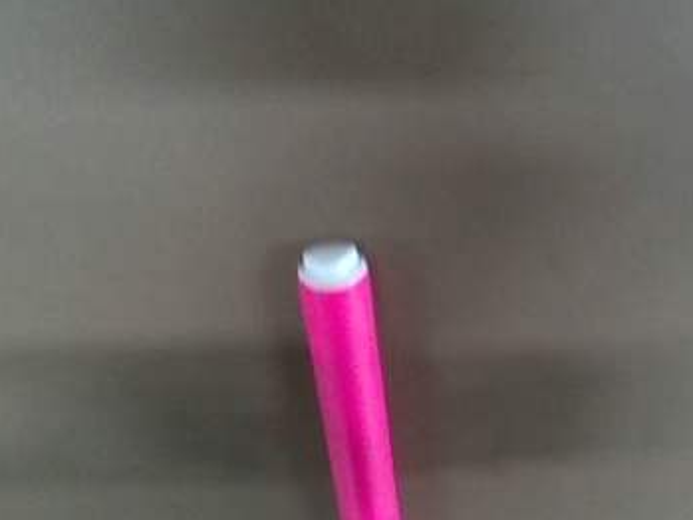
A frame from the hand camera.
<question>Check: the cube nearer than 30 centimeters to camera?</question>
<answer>can't see any cube</answer>
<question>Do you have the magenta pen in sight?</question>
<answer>yes</answer>
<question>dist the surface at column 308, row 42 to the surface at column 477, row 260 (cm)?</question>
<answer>6.1 centimeters</answer>
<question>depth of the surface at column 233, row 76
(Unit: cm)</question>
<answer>16.1 centimeters</answer>
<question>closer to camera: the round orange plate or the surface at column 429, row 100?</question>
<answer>round orange plate not visible</answer>
